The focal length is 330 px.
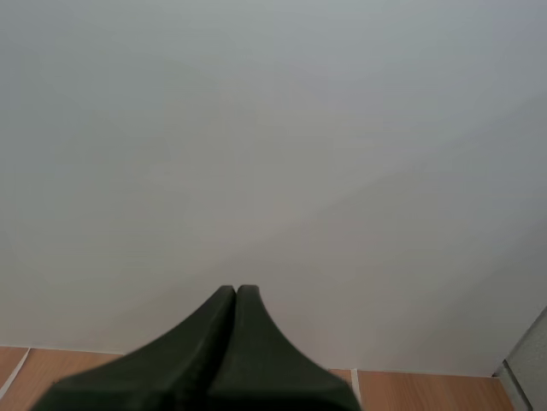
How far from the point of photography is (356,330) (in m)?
0.556

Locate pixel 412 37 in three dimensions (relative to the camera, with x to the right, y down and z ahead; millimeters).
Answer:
(121, -151, 289)

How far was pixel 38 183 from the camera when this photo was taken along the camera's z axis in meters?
0.401

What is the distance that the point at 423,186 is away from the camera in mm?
383

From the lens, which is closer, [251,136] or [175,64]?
[175,64]

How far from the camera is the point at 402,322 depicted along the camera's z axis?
53.9 centimetres

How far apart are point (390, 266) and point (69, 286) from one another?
493 mm

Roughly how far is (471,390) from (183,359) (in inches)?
28.27

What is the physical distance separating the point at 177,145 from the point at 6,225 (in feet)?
0.941

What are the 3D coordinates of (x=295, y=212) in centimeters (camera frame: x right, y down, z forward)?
(2.4, 0.5, 41.3)

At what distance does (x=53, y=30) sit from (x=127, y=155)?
130 millimetres

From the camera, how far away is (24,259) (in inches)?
19.12

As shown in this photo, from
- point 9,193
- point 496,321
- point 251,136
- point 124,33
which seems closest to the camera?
point 124,33

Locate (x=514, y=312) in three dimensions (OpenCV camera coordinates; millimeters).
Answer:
(374, 161, 514)

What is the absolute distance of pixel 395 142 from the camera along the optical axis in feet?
1.150

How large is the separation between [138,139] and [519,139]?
40.4cm

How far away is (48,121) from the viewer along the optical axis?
1.150 ft

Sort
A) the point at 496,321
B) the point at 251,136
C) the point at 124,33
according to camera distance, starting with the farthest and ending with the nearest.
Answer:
the point at 496,321 → the point at 251,136 → the point at 124,33

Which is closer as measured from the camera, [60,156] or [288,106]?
[288,106]

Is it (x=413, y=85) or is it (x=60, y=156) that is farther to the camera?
(x=60, y=156)

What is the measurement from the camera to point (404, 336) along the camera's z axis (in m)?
0.562

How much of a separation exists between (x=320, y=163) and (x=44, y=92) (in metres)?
0.293

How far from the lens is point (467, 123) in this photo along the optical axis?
0.335m
